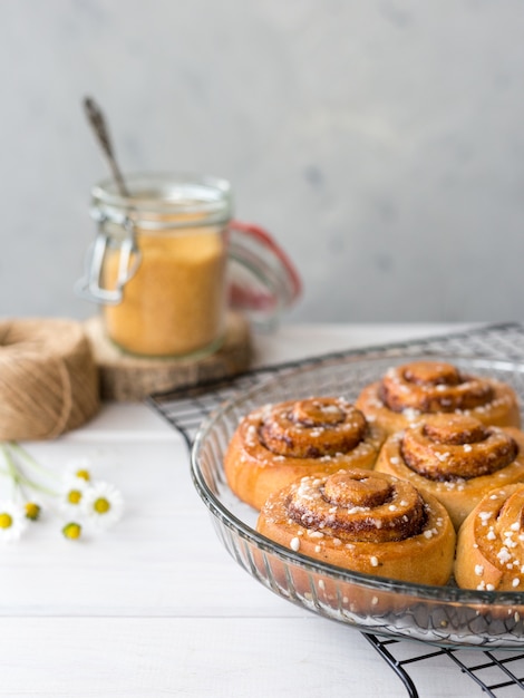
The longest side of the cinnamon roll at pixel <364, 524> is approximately 3.4 inches.
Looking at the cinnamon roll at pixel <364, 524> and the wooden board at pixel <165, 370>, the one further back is the wooden board.
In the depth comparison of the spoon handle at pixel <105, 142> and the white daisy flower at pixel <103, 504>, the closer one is the white daisy flower.
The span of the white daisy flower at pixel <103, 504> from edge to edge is 1.0 inches.
